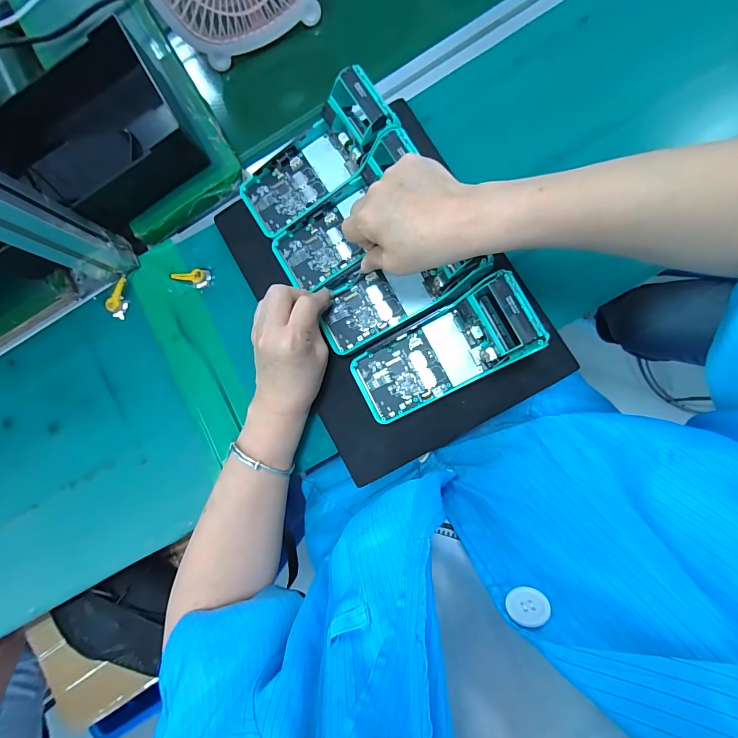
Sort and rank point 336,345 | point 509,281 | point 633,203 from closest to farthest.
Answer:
point 633,203 → point 509,281 → point 336,345

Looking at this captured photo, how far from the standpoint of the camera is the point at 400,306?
1.239 ft

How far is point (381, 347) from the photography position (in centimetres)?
37.5

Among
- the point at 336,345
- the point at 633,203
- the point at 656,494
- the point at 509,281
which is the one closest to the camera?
the point at 656,494

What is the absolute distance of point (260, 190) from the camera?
40.9 cm

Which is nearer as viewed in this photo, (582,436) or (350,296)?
(582,436)

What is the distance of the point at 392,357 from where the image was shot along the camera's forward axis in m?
0.373

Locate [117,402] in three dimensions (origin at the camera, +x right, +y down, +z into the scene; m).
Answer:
(-0.289, 0.039, 0.422)

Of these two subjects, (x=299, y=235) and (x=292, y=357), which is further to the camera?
(x=299, y=235)

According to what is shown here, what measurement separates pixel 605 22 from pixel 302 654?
2.083 feet

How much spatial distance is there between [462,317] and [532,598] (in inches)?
9.28

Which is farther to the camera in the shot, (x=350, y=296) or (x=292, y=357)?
(x=350, y=296)

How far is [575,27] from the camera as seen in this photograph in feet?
1.292

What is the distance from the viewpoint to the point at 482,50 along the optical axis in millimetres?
413

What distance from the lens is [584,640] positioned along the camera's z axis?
162 mm

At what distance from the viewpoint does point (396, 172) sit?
11.49 inches

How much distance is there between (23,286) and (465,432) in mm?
541

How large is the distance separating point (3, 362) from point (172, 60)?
16.58 inches

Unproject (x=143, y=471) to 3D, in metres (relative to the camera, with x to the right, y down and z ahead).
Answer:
(-0.256, 0.116, 0.417)

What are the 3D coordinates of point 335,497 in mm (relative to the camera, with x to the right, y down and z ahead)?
(-47, 178, 508)

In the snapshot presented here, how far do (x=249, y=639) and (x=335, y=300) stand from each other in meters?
0.299

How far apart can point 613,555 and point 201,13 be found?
2.016 feet

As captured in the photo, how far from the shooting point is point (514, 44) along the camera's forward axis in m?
0.409
